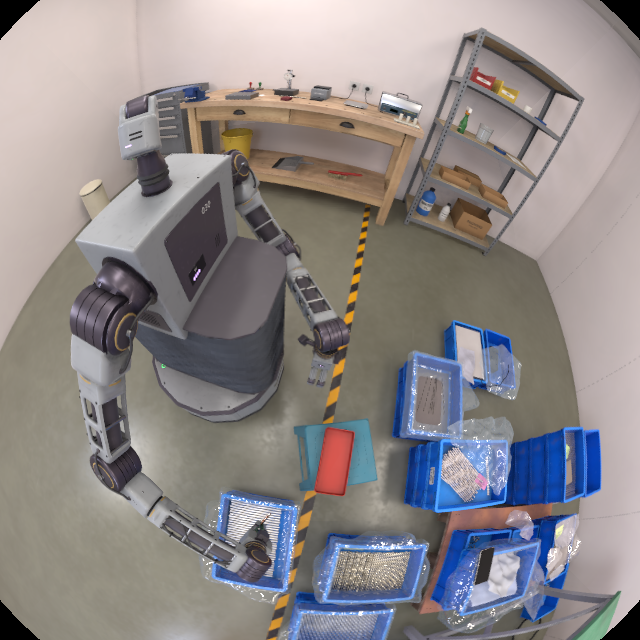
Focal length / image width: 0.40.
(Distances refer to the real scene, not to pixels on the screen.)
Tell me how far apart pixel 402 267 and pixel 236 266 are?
1.43 meters

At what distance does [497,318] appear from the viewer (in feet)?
5.49

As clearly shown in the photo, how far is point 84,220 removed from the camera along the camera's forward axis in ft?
5.36

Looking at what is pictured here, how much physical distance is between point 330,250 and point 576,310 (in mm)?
2467

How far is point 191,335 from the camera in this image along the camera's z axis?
55.0cm

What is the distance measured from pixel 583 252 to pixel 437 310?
6.437 ft

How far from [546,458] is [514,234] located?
7.850ft

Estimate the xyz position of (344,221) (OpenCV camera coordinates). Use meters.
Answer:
(0.198, -0.797, 1.965)

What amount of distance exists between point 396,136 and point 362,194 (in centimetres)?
55.6

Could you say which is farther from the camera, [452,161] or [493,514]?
[452,161]

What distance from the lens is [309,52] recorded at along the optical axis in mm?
1249

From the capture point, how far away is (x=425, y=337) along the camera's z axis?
4.875ft

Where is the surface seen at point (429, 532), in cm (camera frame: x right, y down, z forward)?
(54.8, 106.4, 88.9)

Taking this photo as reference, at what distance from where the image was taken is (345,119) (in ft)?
4.38

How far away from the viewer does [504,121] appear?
1297 mm

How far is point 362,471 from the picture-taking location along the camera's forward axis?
0.83m

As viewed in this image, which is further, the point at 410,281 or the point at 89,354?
the point at 410,281

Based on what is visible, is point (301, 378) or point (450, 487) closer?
point (450, 487)

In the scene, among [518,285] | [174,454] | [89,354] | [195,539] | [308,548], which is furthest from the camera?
[518,285]

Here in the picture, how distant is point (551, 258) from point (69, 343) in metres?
4.49

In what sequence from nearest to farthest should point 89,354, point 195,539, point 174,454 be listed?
point 89,354
point 195,539
point 174,454

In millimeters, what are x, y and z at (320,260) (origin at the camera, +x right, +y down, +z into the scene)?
(3, -400, 1693)

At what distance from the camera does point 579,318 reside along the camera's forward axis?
1.55 meters
